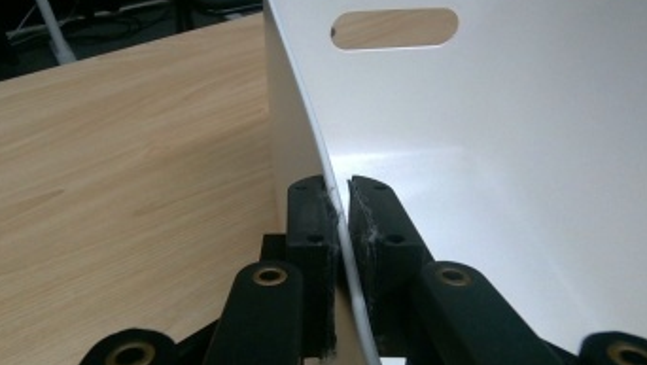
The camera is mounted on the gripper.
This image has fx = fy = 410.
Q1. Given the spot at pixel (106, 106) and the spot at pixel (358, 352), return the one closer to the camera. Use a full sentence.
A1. The spot at pixel (106, 106) and the spot at pixel (358, 352) differ in depth, and the closer of them is the spot at pixel (358, 352).

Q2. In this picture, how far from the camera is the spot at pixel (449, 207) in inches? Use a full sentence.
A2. The distance from the camera to the spot at pixel (449, 207) comes out to 11.2 inches.

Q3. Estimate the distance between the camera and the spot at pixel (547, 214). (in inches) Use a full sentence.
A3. From where the picture was taken, the spot at pixel (547, 214) is about 10.6 inches away.

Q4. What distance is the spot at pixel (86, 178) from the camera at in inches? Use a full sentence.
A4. From the lens, the spot at pixel (86, 178) is about 11.8 inches away.

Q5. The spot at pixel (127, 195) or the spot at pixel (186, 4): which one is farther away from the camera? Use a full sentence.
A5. In terms of distance to the camera, between the spot at pixel (127, 195) and the spot at pixel (186, 4) the larger belongs to the spot at pixel (186, 4).

